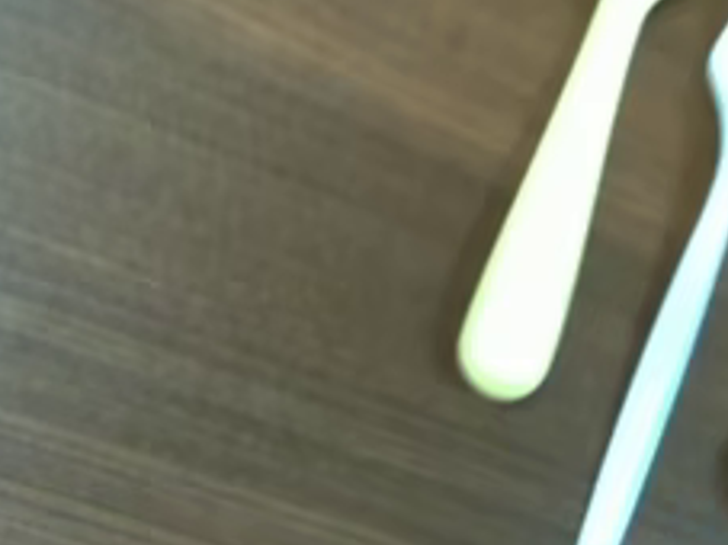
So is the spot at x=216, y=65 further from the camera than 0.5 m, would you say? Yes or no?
no
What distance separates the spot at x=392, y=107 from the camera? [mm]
about 240 mm
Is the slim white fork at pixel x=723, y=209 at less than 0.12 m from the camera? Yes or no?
no
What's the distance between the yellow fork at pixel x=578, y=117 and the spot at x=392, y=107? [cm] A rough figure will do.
about 4 cm
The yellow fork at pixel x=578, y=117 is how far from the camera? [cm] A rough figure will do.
about 25 cm
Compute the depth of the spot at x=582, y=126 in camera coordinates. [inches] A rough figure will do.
about 10 in
